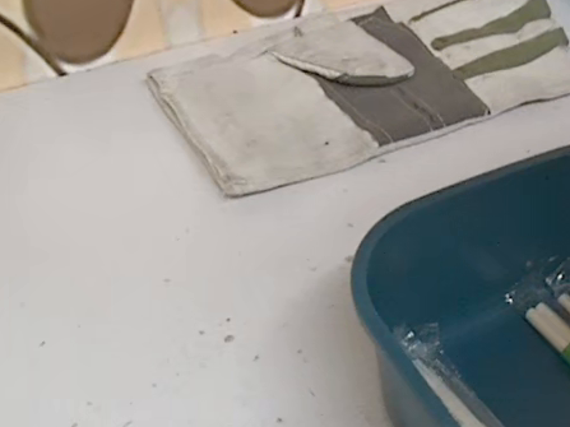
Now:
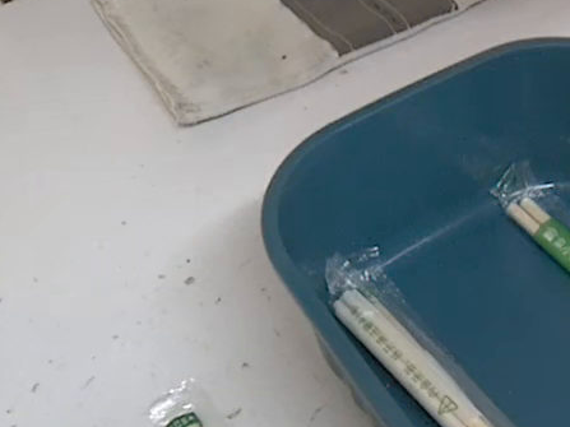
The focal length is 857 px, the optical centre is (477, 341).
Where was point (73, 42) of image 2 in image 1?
[126, 115]
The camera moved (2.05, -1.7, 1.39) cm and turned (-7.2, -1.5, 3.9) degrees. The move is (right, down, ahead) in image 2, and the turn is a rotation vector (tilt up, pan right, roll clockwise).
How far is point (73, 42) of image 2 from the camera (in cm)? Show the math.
In image 1: (126, 115)
Lens distortion: small, but non-square pixels can throw off triangulation
Depth ≈ 45.6 cm
